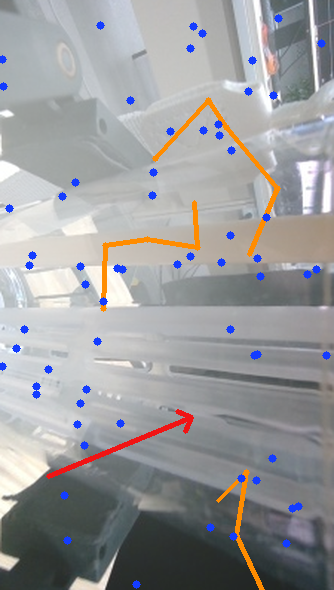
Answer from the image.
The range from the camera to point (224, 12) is 1091 mm.
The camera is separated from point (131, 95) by 1714 mm.
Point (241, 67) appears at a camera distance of 1173 mm.
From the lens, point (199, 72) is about 1241 mm away.
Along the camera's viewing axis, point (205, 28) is 1144 mm out.
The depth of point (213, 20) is 1118 mm.
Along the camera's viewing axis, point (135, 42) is 1774 mm out.
